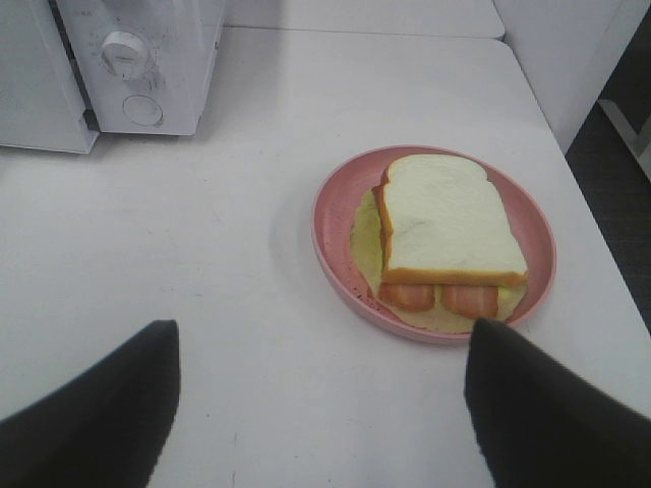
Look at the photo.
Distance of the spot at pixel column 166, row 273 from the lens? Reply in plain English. The distance between the lens and the spot at pixel column 166, row 273 is 42.5 centimeters.
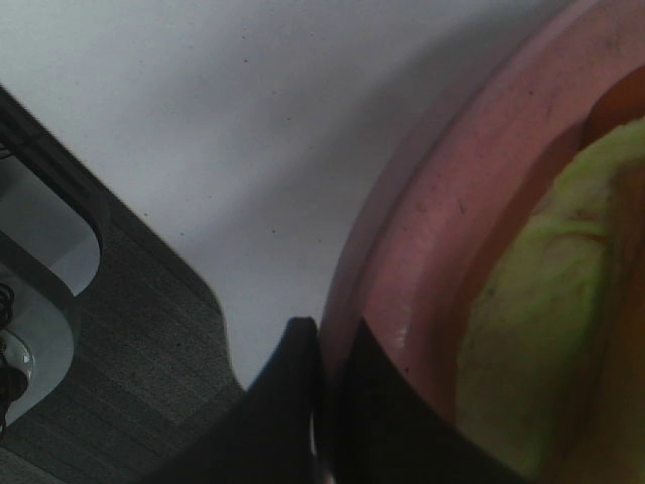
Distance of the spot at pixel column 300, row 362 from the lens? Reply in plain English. The distance between the lens and the spot at pixel column 300, row 362 is 9.3 centimeters.
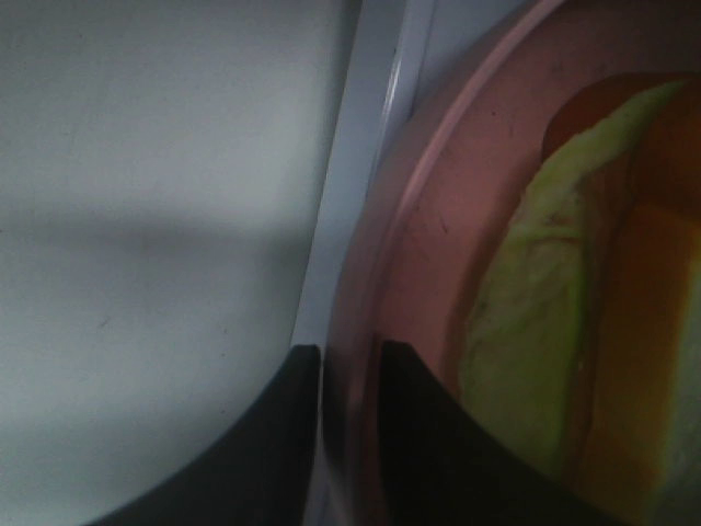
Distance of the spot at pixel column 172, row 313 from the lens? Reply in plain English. The distance between the lens and the spot at pixel column 172, row 313 is 18.1 centimeters.
